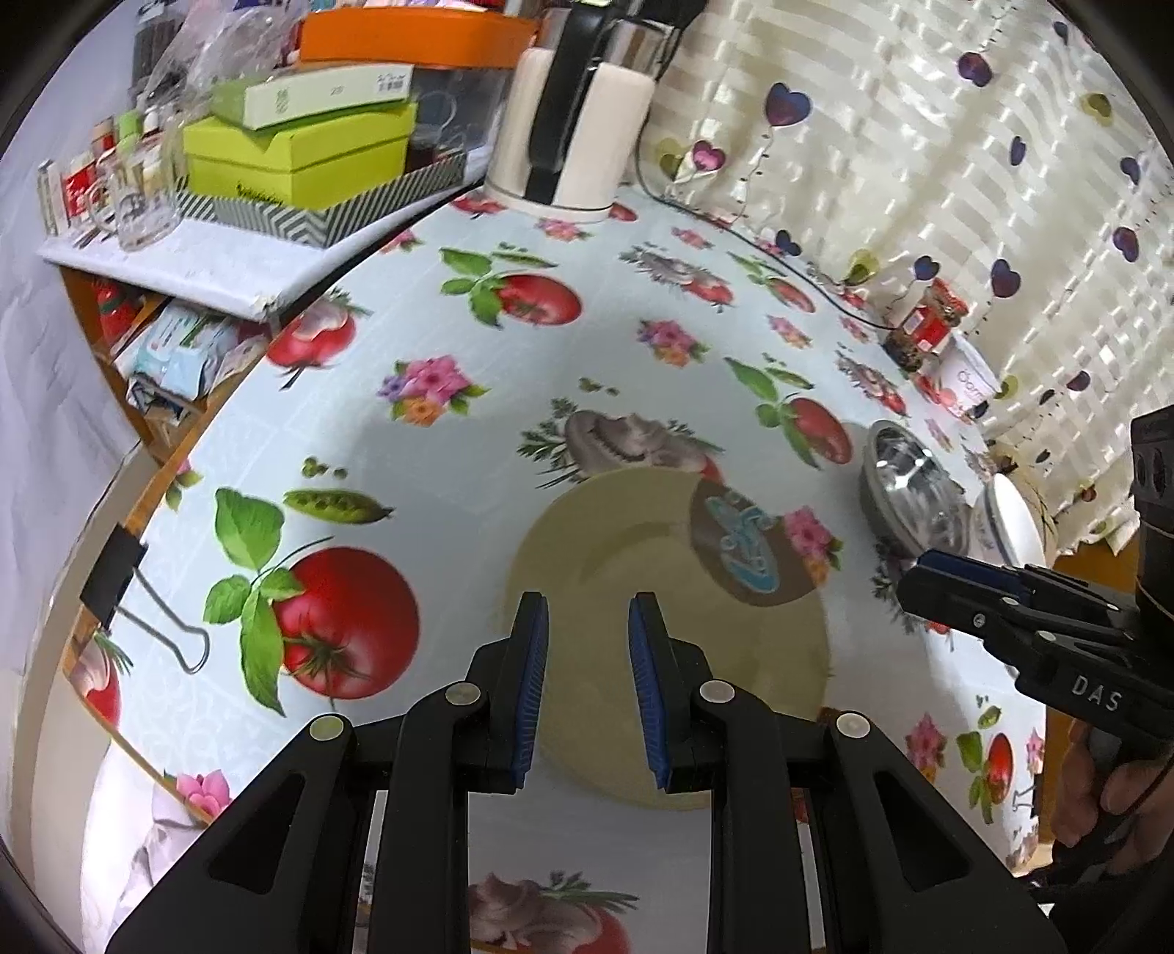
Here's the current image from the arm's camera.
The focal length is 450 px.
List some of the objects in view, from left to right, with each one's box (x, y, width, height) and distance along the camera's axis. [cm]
1. striped box: [177, 151, 290, 97], 26.8 cm
2. beige round placemat: [504, 468, 326, 341], 19.7 cm
3. stainless steel bowl: [861, 420, 108, 138], 30.4 cm

